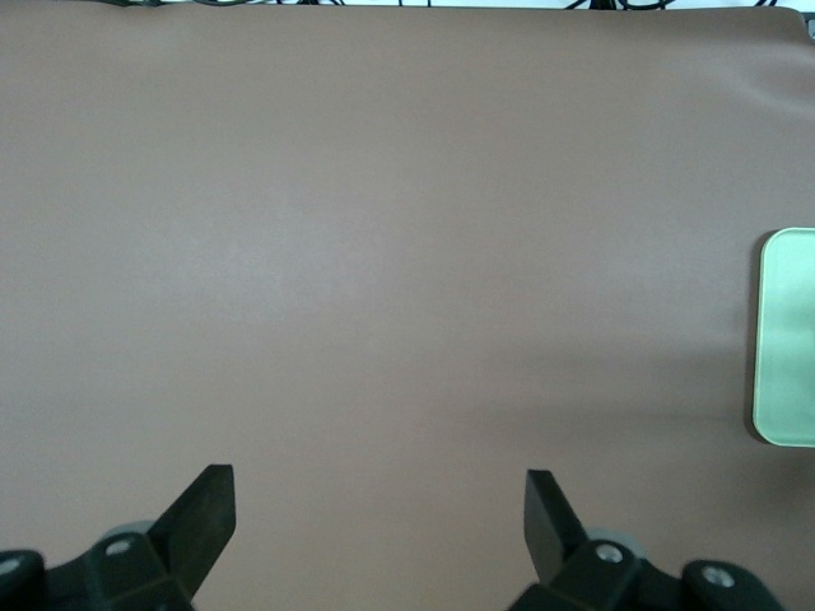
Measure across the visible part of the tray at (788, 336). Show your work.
Physical span ~ 26.2 cm
Opposite edges: (784, 229), (784, 444)
Span in pixels = 444 - 229 = 215 px
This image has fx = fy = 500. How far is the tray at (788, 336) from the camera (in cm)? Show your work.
Depth = focal length * physical span / span in pixels = 500 * 26.2 / 215 = 60.9 cm
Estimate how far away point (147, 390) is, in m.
0.63
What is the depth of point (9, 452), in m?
0.64
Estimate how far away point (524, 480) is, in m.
0.62
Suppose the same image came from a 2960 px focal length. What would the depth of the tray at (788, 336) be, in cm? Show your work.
Depth = focal length * physical span / span in pixels = 2960 * 26.2 / 215 = 360.7 cm
